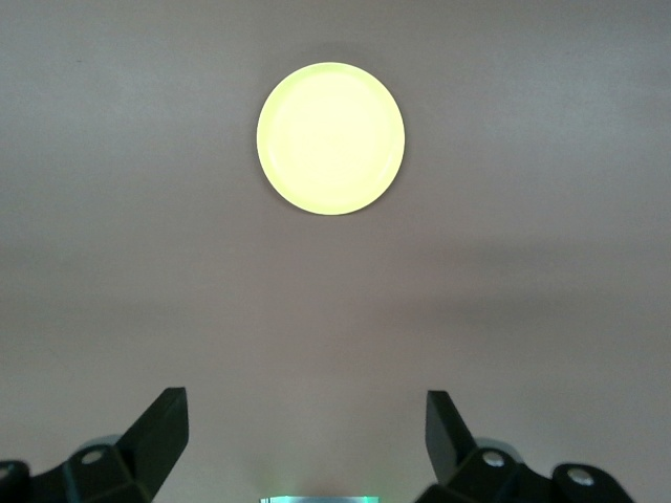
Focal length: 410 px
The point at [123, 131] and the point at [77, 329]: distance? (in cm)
28.7
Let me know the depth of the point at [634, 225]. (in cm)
55.1
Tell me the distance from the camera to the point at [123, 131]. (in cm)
51.3
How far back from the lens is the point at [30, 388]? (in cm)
59.1
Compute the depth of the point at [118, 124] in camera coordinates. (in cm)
51.1
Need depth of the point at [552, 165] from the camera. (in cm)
53.2
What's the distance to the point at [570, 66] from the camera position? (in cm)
50.5
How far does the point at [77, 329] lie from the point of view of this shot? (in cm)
57.1
